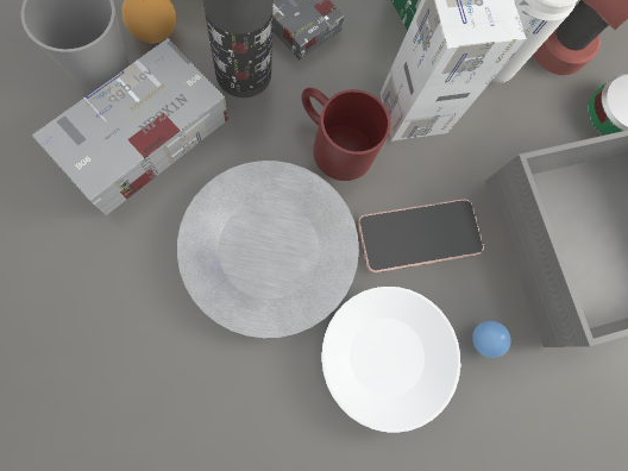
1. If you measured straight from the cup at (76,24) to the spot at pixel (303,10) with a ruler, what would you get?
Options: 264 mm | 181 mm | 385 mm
264 mm
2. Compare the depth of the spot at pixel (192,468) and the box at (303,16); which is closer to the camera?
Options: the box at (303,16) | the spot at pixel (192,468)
the spot at pixel (192,468)
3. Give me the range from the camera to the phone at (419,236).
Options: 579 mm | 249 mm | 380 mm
579 mm
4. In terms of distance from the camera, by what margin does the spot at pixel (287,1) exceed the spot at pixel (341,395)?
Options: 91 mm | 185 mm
91 mm
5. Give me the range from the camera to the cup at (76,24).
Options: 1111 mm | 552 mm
552 mm
